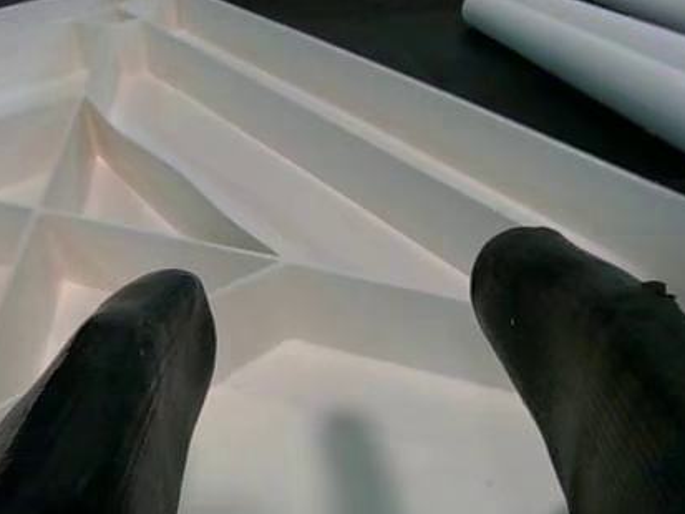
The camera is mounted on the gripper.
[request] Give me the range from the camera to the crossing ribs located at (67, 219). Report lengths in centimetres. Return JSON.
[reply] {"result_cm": 24.0}
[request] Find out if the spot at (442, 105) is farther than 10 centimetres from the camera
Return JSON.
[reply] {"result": true}
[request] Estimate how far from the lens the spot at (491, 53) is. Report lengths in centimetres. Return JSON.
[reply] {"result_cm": 40.6}
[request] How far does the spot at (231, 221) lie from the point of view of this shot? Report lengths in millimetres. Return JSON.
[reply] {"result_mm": 254}
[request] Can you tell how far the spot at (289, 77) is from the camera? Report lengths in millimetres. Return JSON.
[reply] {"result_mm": 348}
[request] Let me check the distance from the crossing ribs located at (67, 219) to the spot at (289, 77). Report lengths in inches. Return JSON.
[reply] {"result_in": 6.1}
